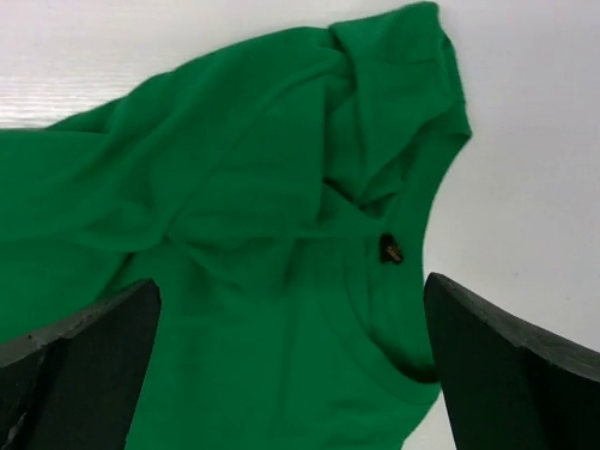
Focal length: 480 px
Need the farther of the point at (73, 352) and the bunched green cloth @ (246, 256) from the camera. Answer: The bunched green cloth @ (246, 256) lies farther out.
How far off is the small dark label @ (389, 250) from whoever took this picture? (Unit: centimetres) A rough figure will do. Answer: Looks like 29 centimetres.
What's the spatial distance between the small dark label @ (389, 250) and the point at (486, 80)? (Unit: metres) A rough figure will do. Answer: Around 0.11 metres, point to point.
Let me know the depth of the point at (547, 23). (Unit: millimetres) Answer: The point at (547, 23) sits about 264 millimetres away.
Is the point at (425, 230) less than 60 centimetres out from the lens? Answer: yep
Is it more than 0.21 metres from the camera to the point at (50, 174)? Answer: yep
